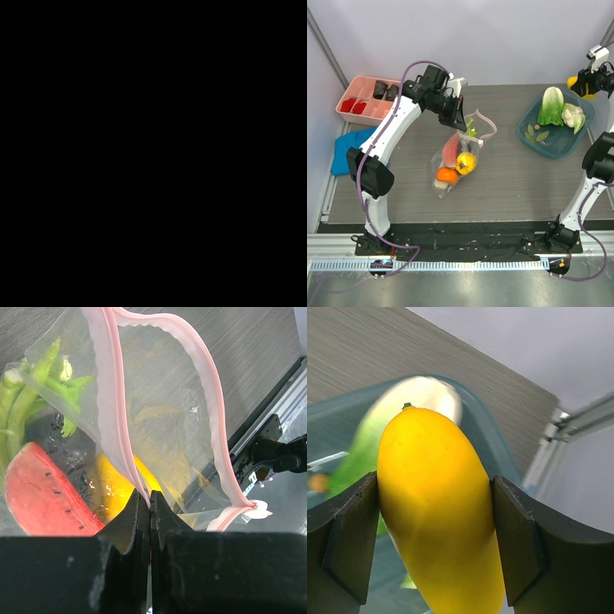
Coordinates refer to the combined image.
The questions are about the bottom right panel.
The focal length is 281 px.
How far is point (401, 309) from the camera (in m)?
0.431
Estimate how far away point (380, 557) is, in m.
0.348
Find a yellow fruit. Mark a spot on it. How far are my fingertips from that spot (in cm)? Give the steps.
Where the fingertips would meet: at (437, 482), depth ≈ 14.9 cm
Yellow fruit: at (439, 513), depth ≈ 11.6 cm
Forward = object depth - fingertip depth = 11.6 - 14.9 = -3.3 cm
Right of the fingertips ≈ 0.1 cm
Down from the fingertips ≈ 0.9 cm
Straight-line distance = √(forward² + right² + down²) = √((-3.3)² + 0.1² + 0.9²) = 3.4 cm
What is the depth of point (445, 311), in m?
0.396
